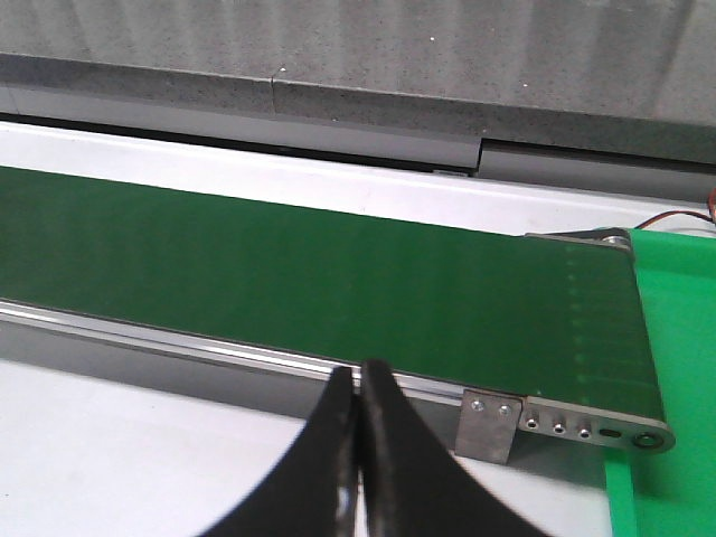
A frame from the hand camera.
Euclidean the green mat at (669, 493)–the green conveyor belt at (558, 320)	12.2 centimetres
